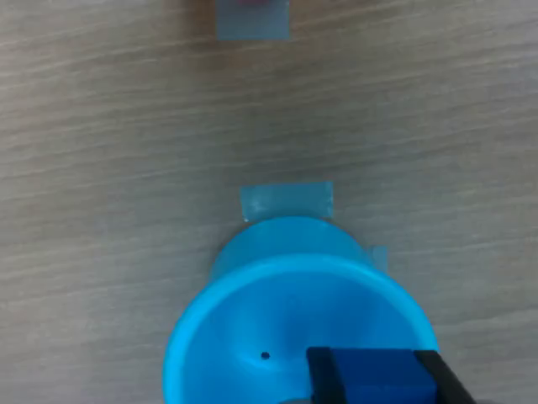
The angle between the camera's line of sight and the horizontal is 74 deg.
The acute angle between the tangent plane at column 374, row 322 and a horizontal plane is 78 deg.
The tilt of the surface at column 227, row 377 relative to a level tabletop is 83 deg.
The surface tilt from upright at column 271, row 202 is 88 deg.
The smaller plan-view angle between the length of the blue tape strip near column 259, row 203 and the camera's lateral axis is 4 deg.
